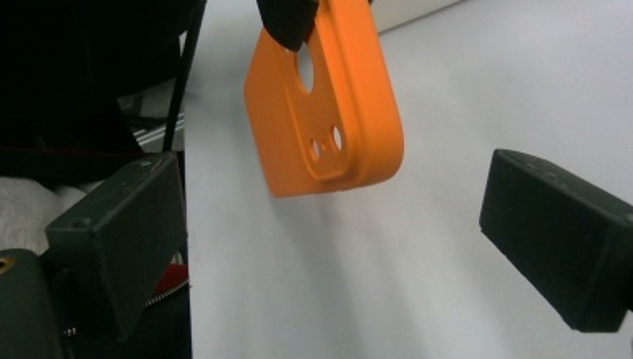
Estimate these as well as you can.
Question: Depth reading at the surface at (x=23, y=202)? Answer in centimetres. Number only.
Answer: 25.9

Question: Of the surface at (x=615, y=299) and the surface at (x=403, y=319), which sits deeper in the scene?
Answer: surface at (x=403, y=319)

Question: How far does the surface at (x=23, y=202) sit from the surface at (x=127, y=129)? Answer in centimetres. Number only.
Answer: 18.6

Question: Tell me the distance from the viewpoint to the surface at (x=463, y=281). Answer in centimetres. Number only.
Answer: 20.5

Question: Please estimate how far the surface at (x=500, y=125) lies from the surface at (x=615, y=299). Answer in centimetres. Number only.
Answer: 20.8

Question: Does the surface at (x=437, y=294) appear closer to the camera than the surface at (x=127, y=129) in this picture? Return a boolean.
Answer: true

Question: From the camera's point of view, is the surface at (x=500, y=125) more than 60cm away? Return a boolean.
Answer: false

